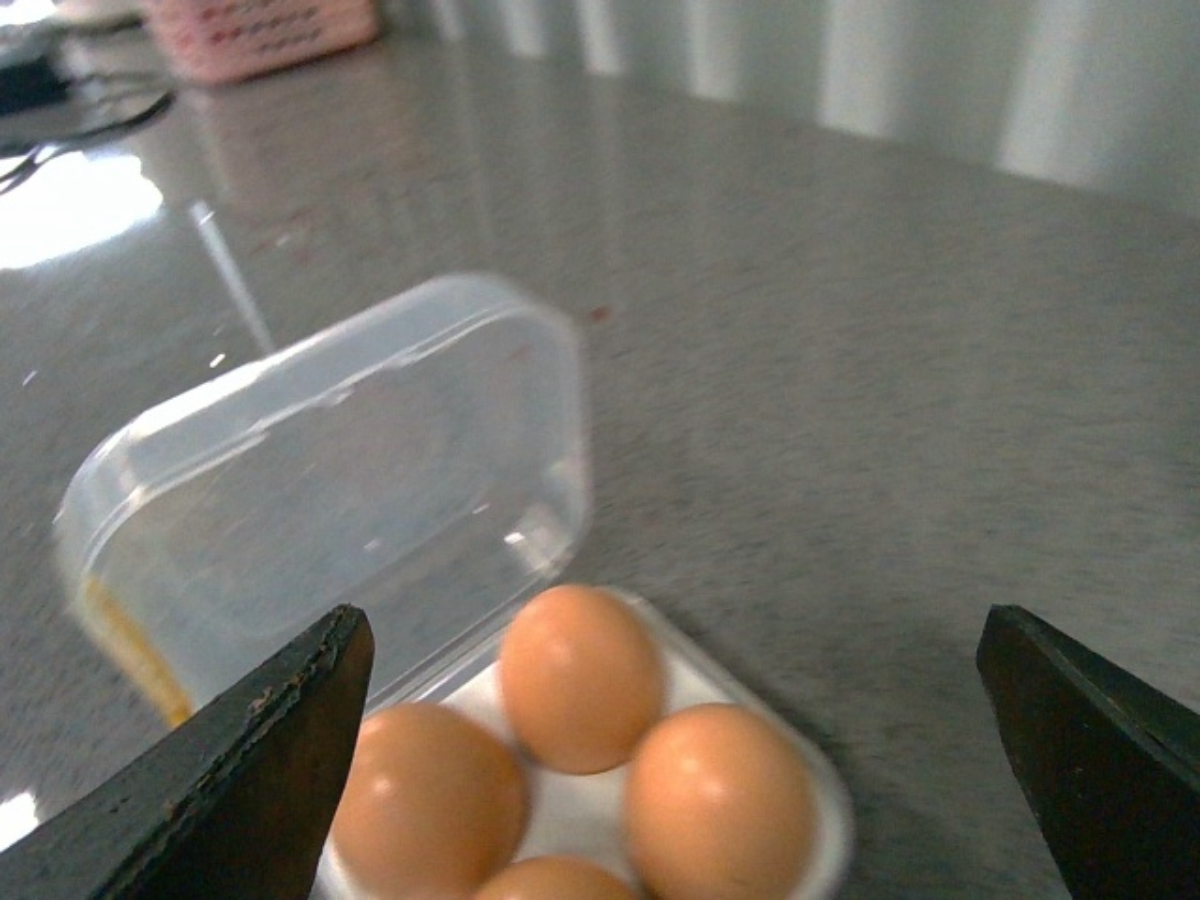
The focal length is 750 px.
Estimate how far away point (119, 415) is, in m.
0.351
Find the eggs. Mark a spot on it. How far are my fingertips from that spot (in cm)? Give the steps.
Where the fingertips would meet: at (660, 626), depth ~ 10.0 cm
Eggs: at (578, 672), depth ~ 18.0 cm
Forward = object depth - fingertip depth = 18.0 - 10.0 = 8.0 cm
Right of the fingertips ~ -1.3 cm
Down from the fingertips ~ 2.9 cm
Distance = sqrt(forward**2 + right**2 + down**2) = sqrt(8.0**2 + (-1.3)**2 + 2.9**2) = 8.6 cm
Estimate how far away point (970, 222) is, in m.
0.392
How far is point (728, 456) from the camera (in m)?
0.279
